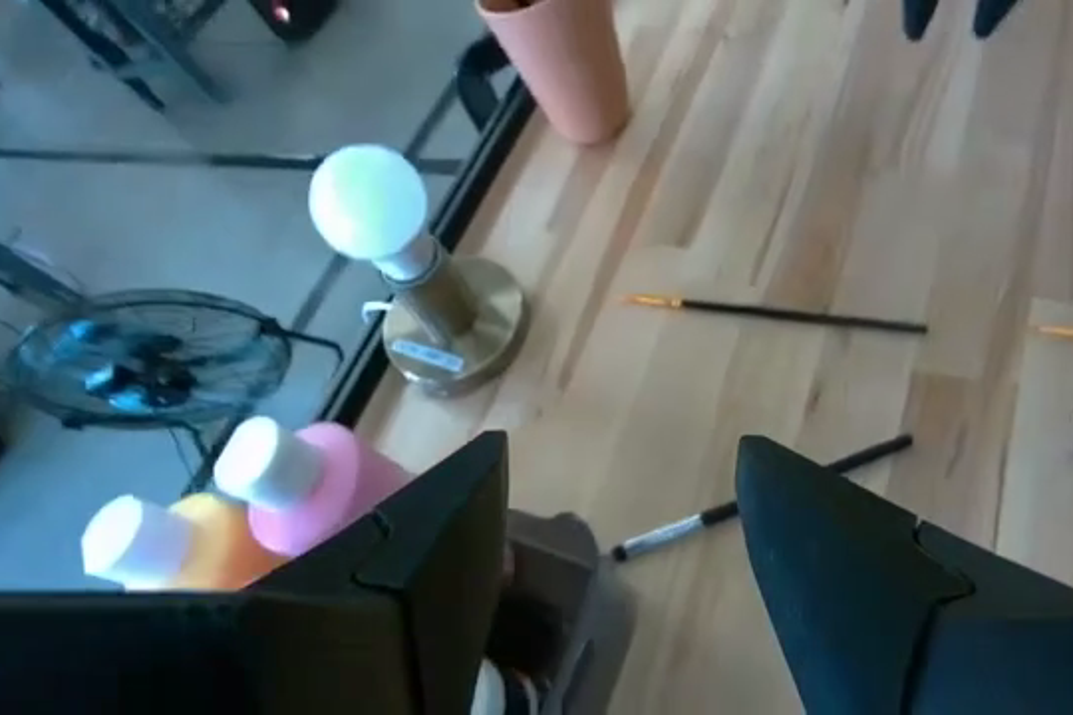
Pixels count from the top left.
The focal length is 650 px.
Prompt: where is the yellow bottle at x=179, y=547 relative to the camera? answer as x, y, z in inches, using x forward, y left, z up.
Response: [9.0, 5.5, -2.6]

